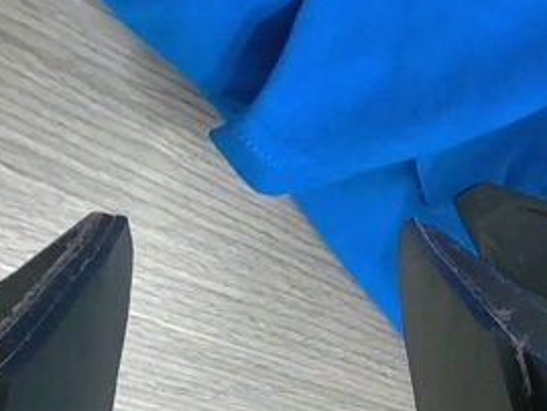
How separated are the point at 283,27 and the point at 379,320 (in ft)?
0.43

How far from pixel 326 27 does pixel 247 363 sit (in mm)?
120

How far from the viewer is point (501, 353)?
0.282 feet

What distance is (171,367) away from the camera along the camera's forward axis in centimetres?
26.1

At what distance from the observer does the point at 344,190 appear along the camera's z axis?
26.1cm

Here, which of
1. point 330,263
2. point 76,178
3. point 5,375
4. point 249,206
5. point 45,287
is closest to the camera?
point 5,375

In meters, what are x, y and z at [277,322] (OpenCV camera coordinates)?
(0.001, 0.040, 0.277)

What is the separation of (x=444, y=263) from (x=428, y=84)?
0.445 feet

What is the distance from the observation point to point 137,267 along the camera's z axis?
0.24 m

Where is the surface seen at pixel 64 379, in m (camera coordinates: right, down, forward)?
(-0.027, 0.022, 0.104)

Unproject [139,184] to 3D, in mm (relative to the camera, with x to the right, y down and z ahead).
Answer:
(-40, -7, 237)

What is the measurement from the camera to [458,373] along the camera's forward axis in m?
0.10

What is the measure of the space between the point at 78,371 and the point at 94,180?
125 mm

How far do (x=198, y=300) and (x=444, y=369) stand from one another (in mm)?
154

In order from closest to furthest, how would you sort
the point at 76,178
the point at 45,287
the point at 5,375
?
1. the point at 5,375
2. the point at 45,287
3. the point at 76,178

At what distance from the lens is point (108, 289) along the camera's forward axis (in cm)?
13.1

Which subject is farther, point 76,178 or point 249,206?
point 249,206

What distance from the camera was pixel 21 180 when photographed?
0.720 ft

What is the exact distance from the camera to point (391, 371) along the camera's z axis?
31.2 centimetres

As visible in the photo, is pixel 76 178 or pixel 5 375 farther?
pixel 76 178

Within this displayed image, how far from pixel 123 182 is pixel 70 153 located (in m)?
0.02

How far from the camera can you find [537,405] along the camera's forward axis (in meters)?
0.07
